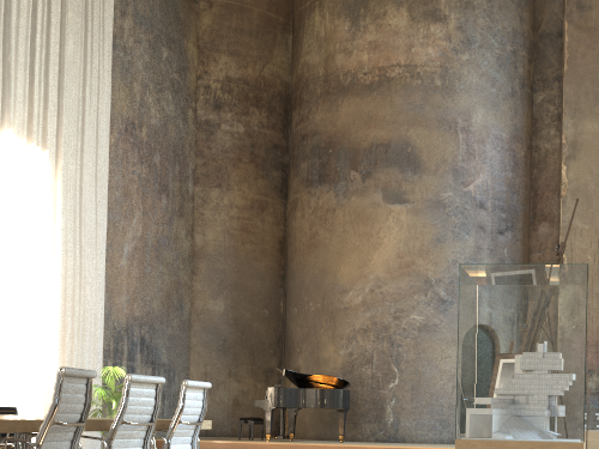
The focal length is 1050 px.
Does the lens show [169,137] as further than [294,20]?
No

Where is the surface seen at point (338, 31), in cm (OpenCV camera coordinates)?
(78, -363, 2108)

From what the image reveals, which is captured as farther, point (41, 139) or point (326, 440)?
point (326, 440)

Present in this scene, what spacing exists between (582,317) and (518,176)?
115 feet

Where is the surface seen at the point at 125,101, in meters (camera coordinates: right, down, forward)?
(-2.87, -1.99, 18.53)

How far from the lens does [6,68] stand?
48.3ft

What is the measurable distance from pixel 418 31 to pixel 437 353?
6.03m

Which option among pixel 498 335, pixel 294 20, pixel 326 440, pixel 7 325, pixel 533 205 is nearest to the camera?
pixel 7 325

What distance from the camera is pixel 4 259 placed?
1430 cm

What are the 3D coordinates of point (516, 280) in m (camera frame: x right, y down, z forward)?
(8.82, 2.23, 42.44)

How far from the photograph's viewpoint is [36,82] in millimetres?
15476

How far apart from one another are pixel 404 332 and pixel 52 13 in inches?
317

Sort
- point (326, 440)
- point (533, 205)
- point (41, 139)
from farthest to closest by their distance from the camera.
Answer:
point (533, 205), point (326, 440), point (41, 139)

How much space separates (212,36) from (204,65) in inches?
23.9

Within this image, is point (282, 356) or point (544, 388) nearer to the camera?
point (282, 356)

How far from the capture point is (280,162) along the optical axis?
22.4 meters

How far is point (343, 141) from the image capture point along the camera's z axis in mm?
20597

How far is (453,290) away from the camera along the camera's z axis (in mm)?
19613

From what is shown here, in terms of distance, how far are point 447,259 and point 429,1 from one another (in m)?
4.83

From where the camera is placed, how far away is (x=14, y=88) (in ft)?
49.0

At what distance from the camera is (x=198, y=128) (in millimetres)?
21554

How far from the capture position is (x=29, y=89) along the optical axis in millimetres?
15336

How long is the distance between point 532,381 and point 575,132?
59.7 feet
